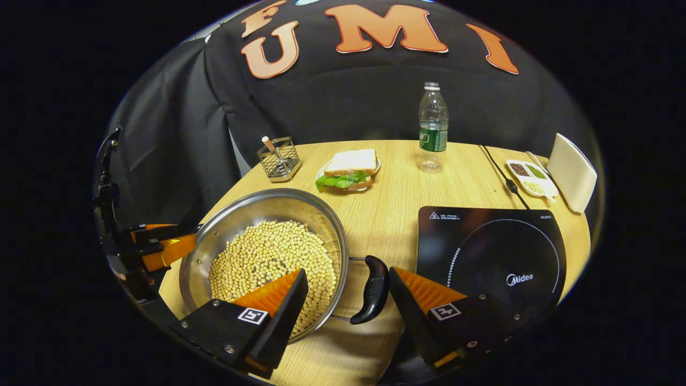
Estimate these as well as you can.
From this vantage point, how far off is the pot @ (257, 206)? (Unit: millimeters) Answer: 257 mm
Tell me the distance from the camera to the spot at pixel (304, 224). (Unit: millimeters) Answer: 260 mm
In terms of depth, which comes first from the camera: the spot at pixel (204, 149) or the spot at pixel (237, 276)? Answer: the spot at pixel (237, 276)
Need depth of the spot at pixel (260, 311) from the camera. (Unit: millimeters) Answer: 67 mm
Between the spot at pixel (237, 276) and the pot @ (257, 206), how far is it? (Unit: millimeters) Answer: 136 mm
